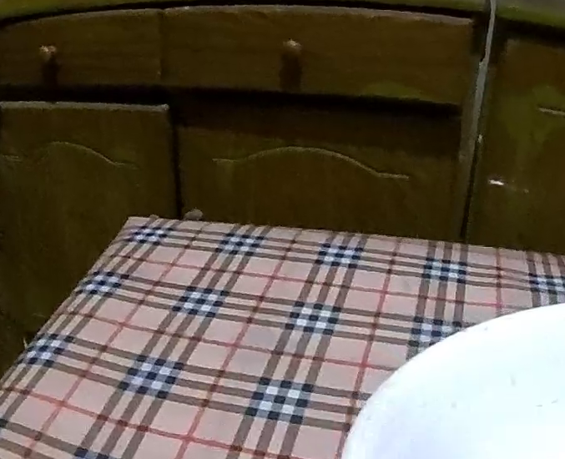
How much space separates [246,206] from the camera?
0.840 m

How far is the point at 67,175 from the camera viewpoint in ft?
2.954

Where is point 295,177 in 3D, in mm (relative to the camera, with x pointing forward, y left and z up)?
(799, -16, 67)

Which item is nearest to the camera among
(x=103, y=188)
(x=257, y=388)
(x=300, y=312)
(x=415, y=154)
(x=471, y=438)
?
(x=471, y=438)

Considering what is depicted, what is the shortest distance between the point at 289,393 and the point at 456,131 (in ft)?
1.351

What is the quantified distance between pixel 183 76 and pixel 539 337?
0.667 m

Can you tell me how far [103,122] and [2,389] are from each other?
48.7 centimetres

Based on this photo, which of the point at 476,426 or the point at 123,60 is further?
the point at 123,60

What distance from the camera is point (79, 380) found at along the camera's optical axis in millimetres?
444

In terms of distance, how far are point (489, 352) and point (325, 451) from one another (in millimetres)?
241

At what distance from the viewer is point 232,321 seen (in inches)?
20.03

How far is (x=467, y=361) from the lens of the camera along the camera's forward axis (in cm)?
16.6

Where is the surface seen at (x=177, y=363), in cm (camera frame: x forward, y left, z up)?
(46.2, 8.2, -9.8)

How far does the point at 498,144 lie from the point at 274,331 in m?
0.369

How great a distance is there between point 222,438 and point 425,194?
456 mm

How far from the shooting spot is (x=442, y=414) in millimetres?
157

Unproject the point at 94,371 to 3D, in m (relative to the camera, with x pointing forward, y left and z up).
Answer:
(0.451, 0.146, -0.101)

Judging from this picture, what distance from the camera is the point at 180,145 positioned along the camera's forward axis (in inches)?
32.68

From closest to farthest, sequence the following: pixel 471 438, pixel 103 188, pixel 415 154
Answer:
pixel 471 438 < pixel 415 154 < pixel 103 188

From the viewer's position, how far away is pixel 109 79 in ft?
2.639

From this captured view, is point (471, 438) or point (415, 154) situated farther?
point (415, 154)

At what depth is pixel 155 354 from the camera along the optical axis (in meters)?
0.472

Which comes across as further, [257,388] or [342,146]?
[342,146]
